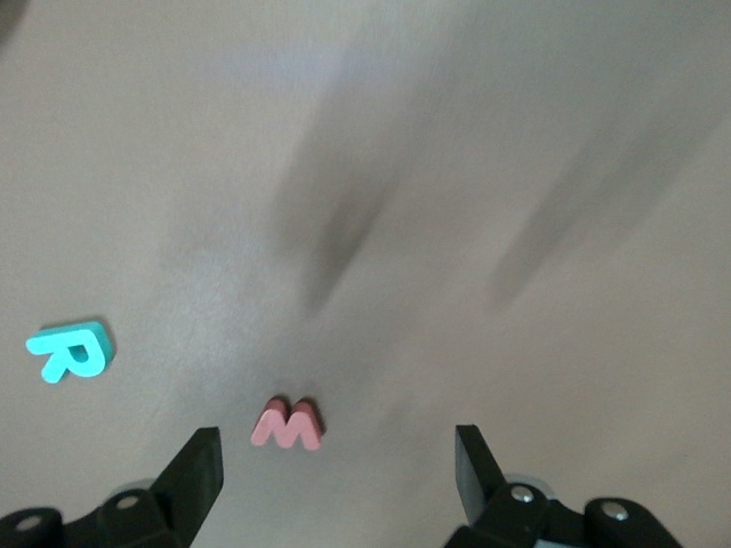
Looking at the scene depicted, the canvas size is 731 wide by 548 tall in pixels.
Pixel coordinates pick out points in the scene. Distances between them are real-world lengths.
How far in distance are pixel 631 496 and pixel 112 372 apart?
0.964ft

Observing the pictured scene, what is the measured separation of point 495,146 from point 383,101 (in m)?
0.050

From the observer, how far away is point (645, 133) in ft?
0.595

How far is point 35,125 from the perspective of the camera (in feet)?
0.586

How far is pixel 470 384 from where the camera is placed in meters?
0.225

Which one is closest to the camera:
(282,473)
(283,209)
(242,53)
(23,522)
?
(23,522)

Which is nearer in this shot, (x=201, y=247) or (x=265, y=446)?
(x=201, y=247)

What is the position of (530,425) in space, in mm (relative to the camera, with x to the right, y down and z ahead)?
(87, 80, 235)

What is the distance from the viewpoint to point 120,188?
0.617 feet

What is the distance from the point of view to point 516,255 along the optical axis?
0.200m

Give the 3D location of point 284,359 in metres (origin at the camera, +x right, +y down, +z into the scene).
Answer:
(-0.041, 0.041, 0.218)

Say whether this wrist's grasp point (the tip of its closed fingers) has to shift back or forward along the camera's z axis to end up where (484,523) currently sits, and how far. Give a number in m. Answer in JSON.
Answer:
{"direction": "back", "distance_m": 0.072}

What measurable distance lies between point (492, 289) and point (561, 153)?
0.216ft

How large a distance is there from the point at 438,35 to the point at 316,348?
0.146 m

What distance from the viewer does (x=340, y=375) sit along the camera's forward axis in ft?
0.727

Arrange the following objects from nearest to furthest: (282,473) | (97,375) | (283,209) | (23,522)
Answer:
(23,522) → (283,209) → (97,375) → (282,473)

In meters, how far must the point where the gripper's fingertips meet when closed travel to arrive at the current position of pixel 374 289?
0.069

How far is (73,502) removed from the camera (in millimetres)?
253

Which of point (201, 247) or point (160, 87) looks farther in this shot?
point (201, 247)

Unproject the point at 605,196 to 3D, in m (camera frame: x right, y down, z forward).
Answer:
(0.103, -0.034, 0.191)

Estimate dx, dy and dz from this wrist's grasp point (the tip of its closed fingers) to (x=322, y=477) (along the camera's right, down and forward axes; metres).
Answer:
(-0.014, 0.053, 0.082)

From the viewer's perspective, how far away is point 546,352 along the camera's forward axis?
21.8 centimetres

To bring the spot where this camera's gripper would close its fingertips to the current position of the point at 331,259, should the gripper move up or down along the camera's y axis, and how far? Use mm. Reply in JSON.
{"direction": "up", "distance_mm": 67}

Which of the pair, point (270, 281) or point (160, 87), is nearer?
point (160, 87)

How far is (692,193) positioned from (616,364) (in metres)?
0.088

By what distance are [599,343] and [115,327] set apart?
0.773ft

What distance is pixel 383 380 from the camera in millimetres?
223
